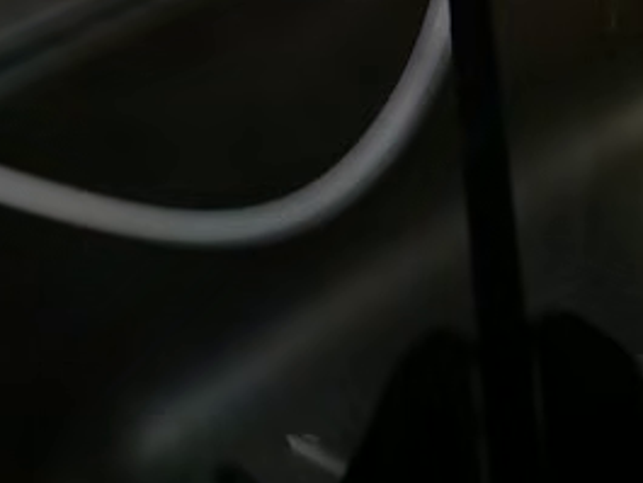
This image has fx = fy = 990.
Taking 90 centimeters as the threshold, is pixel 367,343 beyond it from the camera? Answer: No.
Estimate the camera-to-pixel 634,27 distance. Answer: About 47.4 centimeters.
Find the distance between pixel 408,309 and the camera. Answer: About 43.9 centimeters.
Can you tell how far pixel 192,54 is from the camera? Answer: About 33.3 centimeters.
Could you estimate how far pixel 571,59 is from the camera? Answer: About 46.0 centimeters.
